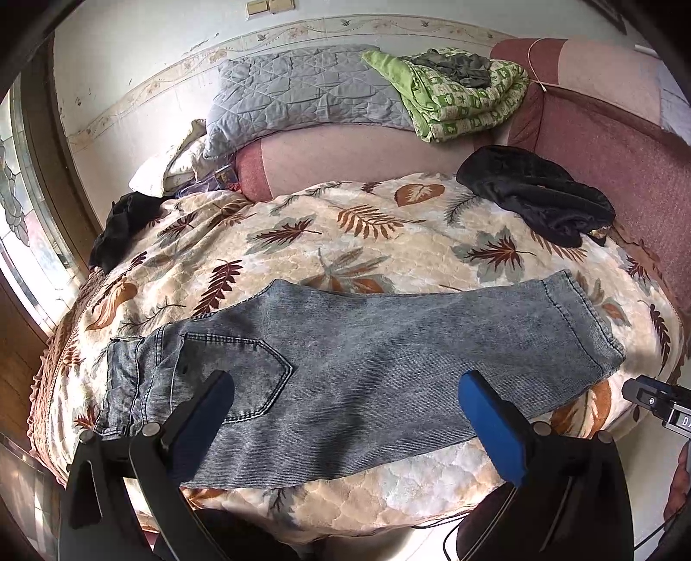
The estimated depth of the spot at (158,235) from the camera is 23.4 inches.
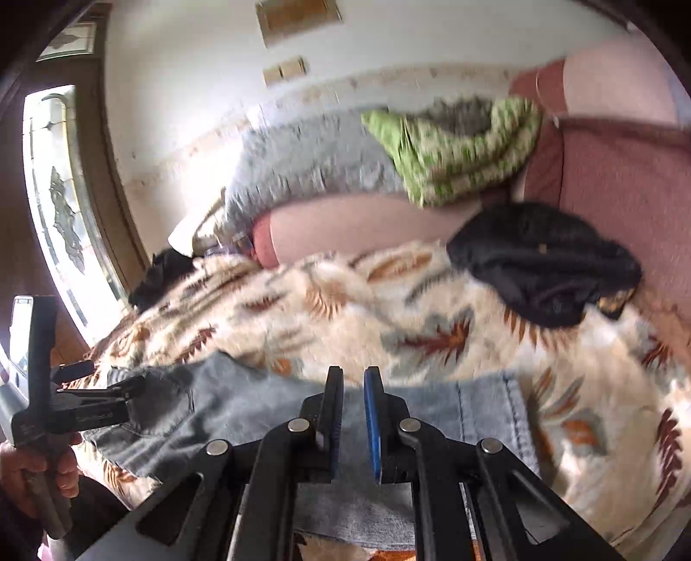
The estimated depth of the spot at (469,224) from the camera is 22.5 inches.
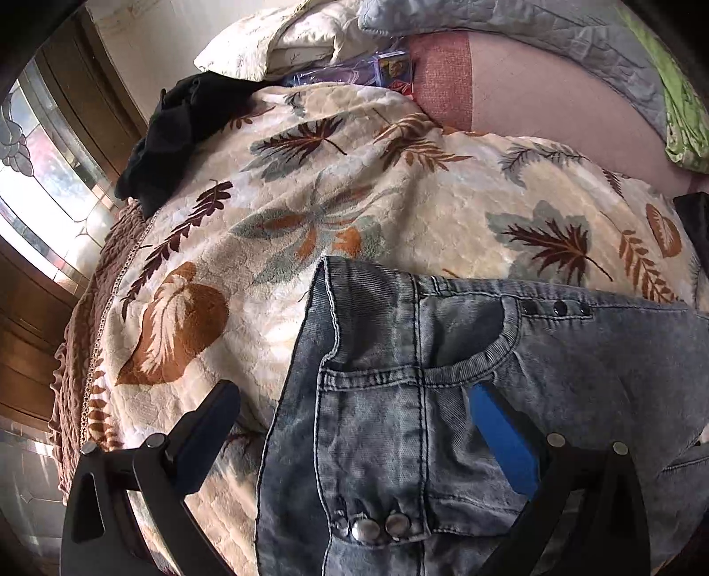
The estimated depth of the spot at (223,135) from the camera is 14.4 inches.
